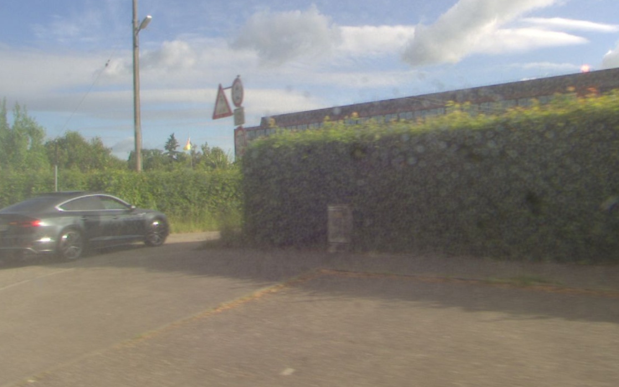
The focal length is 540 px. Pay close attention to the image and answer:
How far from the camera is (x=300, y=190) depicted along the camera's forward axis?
1023 centimetres

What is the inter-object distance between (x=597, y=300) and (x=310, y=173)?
547cm

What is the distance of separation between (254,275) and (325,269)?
1092mm

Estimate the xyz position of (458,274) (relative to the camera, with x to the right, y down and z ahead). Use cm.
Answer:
(200, 104, 725)

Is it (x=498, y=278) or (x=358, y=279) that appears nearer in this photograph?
(x=498, y=278)

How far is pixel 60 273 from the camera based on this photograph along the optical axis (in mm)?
9134

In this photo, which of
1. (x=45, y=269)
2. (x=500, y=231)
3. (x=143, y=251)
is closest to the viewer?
(x=500, y=231)

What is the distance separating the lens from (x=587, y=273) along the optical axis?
6.99 meters

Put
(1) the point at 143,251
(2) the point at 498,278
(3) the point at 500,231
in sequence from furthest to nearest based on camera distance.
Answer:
1. (1) the point at 143,251
2. (3) the point at 500,231
3. (2) the point at 498,278

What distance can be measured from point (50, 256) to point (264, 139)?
5.26 metres

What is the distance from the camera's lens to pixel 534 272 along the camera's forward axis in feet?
23.8

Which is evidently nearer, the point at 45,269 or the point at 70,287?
the point at 70,287

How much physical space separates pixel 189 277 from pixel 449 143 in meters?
4.55

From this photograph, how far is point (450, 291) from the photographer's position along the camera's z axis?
6.56 meters

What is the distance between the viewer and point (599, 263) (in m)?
7.50

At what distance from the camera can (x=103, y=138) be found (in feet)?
107

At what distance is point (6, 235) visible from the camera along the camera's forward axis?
33.4 ft

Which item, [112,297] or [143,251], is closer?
[112,297]

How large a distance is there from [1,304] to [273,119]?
5976 millimetres

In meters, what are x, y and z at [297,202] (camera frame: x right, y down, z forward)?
(-0.23, 0.18, 10.42)

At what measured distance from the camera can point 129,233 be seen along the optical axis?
12630 mm

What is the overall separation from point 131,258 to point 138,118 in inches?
391

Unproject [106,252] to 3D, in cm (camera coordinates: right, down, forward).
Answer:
(-455, 128, 1218)
